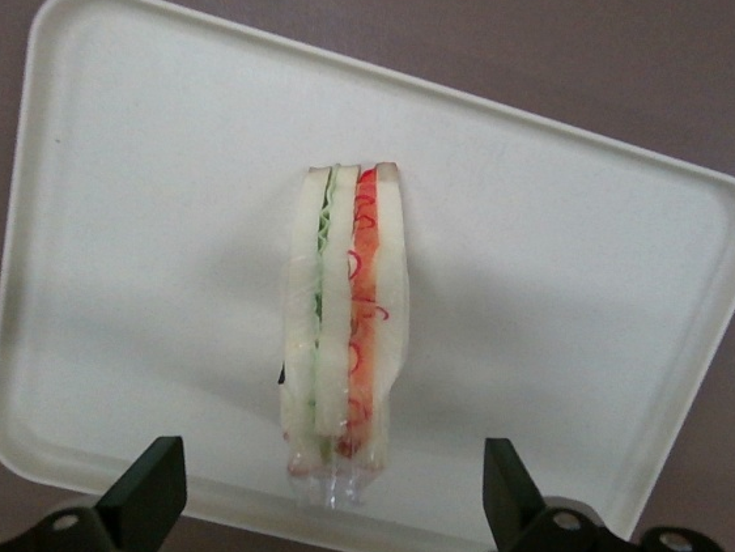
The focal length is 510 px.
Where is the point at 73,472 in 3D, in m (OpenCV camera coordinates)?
(-0.171, 0.115, 0.295)

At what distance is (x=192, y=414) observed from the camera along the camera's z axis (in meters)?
0.292

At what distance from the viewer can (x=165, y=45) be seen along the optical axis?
9.89 inches

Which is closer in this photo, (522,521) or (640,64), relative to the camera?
(522,521)

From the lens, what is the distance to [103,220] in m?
0.269

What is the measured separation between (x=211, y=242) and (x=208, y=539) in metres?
0.186

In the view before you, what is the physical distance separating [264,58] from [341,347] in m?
0.151

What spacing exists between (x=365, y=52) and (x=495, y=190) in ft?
0.314

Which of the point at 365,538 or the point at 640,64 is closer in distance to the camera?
the point at 640,64

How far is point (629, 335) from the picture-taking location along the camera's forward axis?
28.3 cm

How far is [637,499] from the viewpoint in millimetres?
302

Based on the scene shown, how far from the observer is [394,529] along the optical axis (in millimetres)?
310

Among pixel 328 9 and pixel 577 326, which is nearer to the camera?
pixel 328 9

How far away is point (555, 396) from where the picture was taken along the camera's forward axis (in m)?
0.291

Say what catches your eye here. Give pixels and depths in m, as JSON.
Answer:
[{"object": "sandwich", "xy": [341, 322], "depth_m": 0.207}, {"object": "tray", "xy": [581, 302], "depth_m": 0.279}]

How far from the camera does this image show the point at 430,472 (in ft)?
0.987

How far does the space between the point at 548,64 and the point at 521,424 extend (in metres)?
0.198

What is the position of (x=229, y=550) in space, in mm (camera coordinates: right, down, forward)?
(-86, 171, 314)
